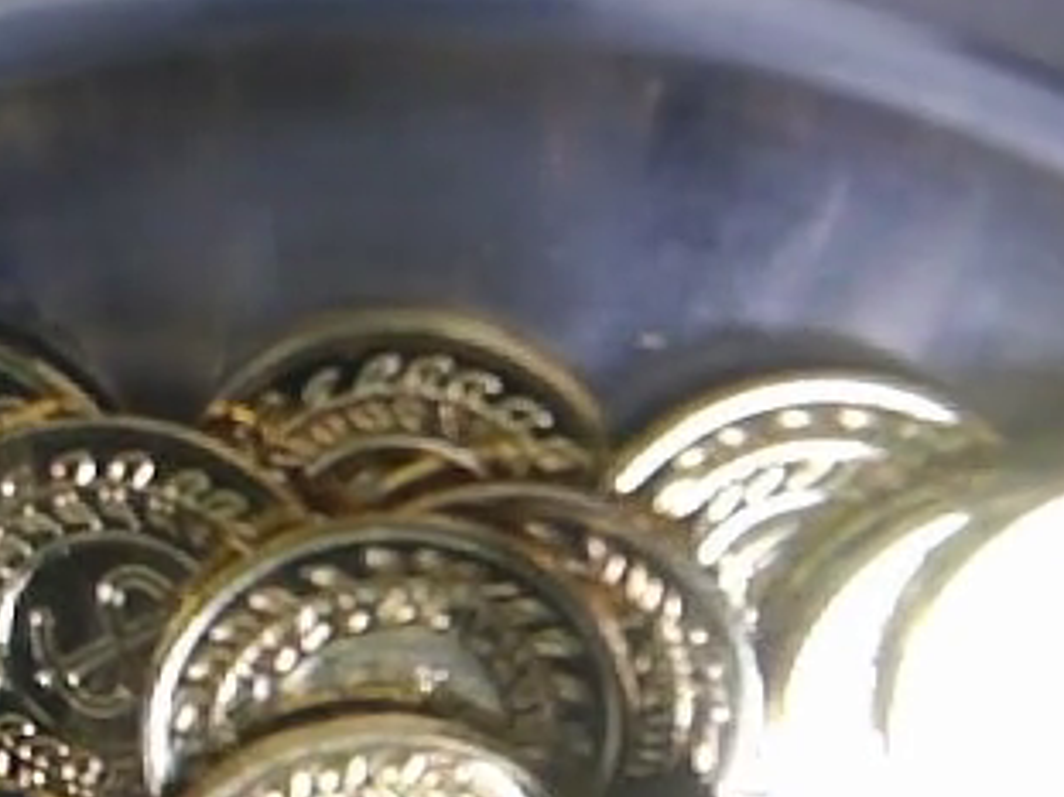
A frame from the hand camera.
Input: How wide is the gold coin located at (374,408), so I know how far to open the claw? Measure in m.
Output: 0.012 m
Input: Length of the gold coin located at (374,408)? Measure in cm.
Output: 2.4 cm
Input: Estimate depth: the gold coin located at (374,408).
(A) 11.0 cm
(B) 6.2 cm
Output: A
